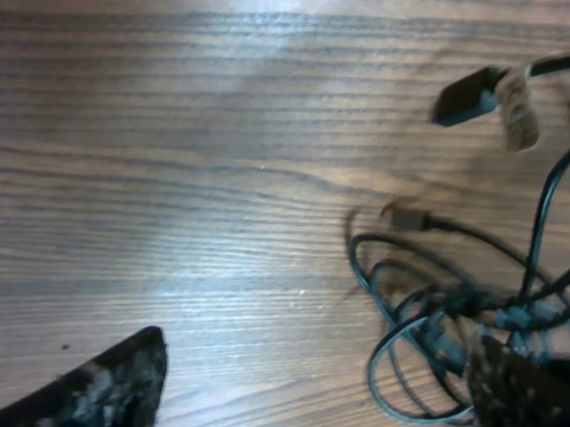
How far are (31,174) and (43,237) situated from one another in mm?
32

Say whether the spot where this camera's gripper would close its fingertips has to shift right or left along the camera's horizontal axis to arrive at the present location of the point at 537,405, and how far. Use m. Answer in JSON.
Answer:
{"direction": "right", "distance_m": 0.036}

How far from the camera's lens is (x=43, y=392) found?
0.217 feet

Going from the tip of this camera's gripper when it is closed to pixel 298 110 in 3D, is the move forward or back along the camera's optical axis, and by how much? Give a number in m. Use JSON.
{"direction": "forward", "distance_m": 0.096}

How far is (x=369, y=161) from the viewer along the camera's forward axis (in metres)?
0.211

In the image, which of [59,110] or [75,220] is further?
[75,220]

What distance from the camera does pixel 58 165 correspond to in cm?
18.1

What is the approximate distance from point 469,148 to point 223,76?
0.146m

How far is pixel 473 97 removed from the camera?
203 millimetres

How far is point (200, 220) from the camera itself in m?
0.207

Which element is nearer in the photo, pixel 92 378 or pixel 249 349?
pixel 92 378

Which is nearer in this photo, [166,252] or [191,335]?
[166,252]

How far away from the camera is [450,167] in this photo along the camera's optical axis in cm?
22.4

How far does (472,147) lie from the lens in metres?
0.221

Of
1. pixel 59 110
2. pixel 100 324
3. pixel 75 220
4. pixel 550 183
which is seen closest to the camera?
pixel 59 110

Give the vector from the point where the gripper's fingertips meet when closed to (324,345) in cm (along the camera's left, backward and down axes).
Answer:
(-2.0, -17.5, 5.9)

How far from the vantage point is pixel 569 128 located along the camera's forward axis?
229mm

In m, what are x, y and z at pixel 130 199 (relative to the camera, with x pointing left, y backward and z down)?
(0.074, -0.194, -0.007)

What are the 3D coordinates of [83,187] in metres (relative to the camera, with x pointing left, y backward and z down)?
(0.092, -0.187, -0.012)

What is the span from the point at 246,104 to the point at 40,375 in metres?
0.192

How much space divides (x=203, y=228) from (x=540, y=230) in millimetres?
234

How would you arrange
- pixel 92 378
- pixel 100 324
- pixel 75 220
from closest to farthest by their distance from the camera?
pixel 92 378 < pixel 75 220 < pixel 100 324

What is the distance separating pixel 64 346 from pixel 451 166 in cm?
24.5

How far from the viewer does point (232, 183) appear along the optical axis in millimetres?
201

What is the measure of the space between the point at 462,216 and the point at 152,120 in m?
0.192

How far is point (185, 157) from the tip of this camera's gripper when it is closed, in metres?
0.126

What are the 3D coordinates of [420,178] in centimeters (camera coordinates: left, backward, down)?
(-8.1, -22.3, -2.1)
